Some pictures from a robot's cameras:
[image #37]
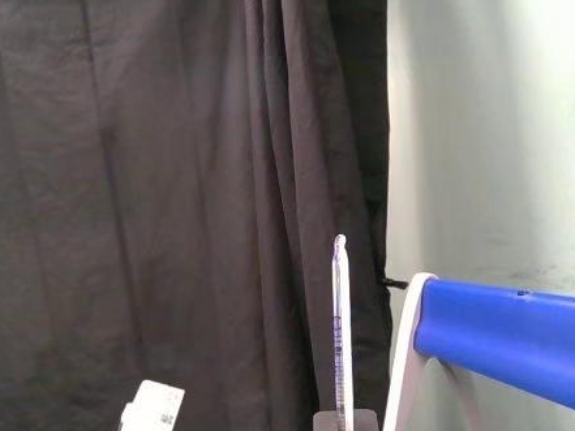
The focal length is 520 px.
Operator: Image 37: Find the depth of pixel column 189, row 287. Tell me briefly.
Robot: Around 113.7 centimeters.
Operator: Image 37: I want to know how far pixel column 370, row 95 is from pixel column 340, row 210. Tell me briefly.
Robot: About 39.2 centimeters.
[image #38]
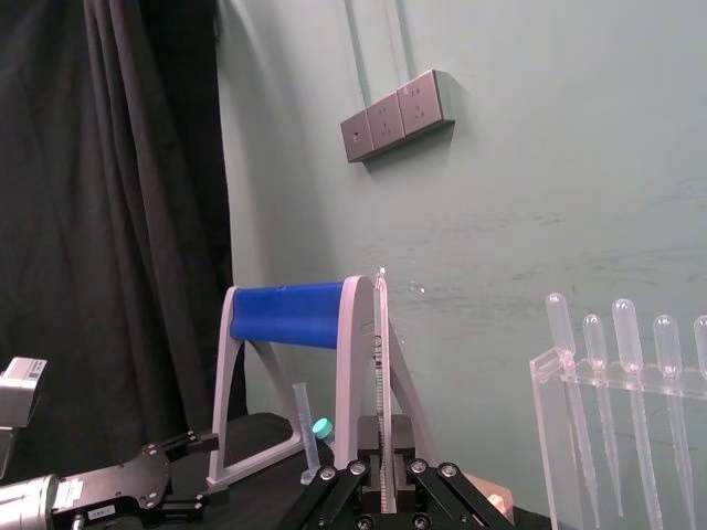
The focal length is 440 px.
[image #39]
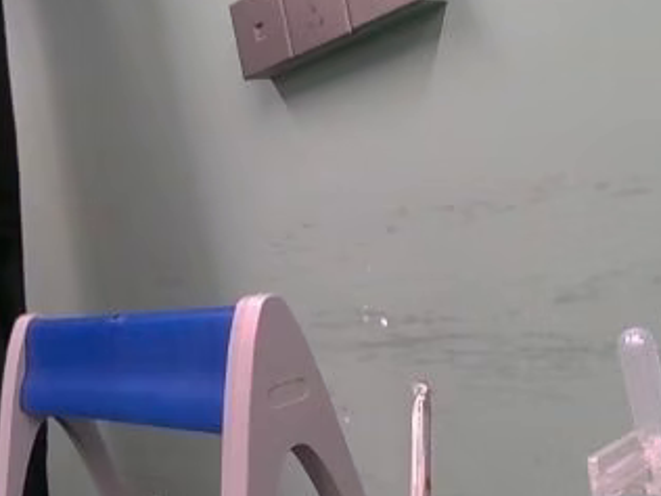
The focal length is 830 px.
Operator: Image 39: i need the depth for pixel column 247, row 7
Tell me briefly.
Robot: Somewhere near 90.5 centimeters.
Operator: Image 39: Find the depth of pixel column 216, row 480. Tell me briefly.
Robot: Looks like 113.0 centimeters.
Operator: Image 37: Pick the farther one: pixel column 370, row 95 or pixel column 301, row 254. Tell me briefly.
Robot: Farther: pixel column 370, row 95
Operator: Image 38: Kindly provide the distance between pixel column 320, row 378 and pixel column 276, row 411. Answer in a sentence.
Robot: They're about 29.6 centimeters apart.
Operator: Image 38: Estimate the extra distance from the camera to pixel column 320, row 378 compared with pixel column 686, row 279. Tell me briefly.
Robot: Roughly 67.4 centimeters.
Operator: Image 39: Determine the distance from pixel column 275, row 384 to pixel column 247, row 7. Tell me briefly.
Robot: About 59.0 centimeters.
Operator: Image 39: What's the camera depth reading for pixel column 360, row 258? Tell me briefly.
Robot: Estimated at 89.5 centimeters.
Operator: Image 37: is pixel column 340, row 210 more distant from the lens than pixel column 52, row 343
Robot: nope
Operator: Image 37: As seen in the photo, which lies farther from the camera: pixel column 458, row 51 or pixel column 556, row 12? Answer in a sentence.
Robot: Pixel column 458, row 51 is the farther one.
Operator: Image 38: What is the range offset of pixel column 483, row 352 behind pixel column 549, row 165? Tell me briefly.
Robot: By about 14.7 centimeters.
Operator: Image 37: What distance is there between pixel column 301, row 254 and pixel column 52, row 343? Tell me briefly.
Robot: Roughly 60.5 centimeters.
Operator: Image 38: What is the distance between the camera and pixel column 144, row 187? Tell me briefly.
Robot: About 95.5 centimeters.
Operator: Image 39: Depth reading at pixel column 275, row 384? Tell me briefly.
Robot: Maybe 42.1 centimeters.
